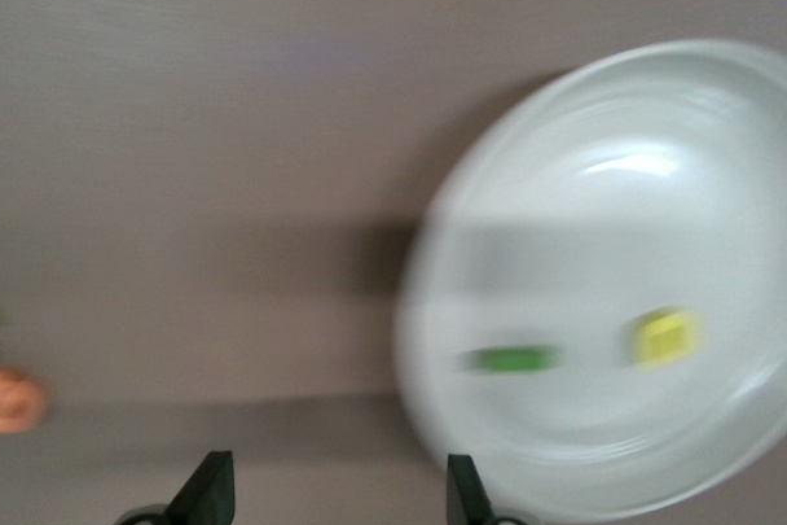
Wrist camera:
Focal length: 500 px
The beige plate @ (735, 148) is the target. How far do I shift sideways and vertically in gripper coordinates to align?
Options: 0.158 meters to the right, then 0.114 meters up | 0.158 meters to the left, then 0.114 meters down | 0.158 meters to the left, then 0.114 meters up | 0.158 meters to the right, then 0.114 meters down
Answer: 0.158 meters to the right, then 0.114 meters up
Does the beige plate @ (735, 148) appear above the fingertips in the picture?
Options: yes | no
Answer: yes
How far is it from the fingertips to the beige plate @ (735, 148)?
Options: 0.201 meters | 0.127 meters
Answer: 0.201 meters
